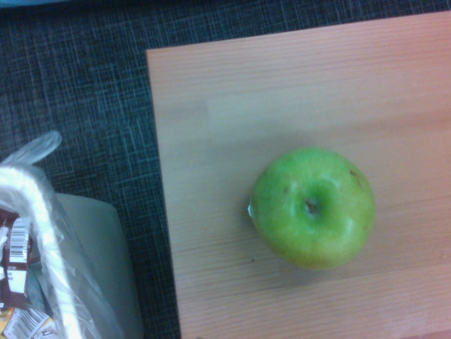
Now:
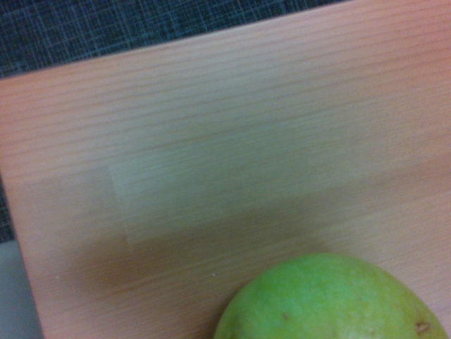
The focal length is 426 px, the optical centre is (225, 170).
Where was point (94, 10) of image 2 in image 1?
[173, 31]
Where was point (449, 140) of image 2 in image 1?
[399, 106]
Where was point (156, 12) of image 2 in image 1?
[220, 36]
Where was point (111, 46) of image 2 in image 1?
hidden
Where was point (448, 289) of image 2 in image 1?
[391, 192]
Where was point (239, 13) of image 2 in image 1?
hidden
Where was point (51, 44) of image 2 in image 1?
[137, 54]
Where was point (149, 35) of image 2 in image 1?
hidden
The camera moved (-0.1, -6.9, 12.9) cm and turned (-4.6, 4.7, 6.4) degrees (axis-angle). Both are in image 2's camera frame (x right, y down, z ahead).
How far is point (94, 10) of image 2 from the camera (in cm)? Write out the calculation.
Match in image 1: (173, 31)
Lens distortion: small
Corrected for the turn = (173, 31) rotated by (4.6, -4.7, -6.4) degrees = (117, -1)
Disparity in x = 117 - 94 = 23 px
Pixels from centre = 117 - 225 = -108 px
Depth = (focal length * move right - pixels from centre * move ahead) / disparity = (426 * (-0.1) - (-108) * 12.9) / 23 = (-42.6 - (-1393.2)) / 23 = 1350.6 / 23 = 58.7 cm
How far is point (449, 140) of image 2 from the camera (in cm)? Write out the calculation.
Match in image 1: (399, 106)
Lens distortion: small
Corrected for the turn = (399, 106) rotated by (4.6, -4.7, -6.4) degrees = (352, 56)
Disparity in x = 352 - 449 = -97 px
Pixels from centre = 352 - 225 = 127 px
Depth = (focal length * move right - pixels from centre * move ahead) / disparity = (426 * (-0.1) - 127 * 12.9) / (-97) = (-42.6 - 1638.3) / (-97) = -1680.9 / (-97) = 17.3 cm
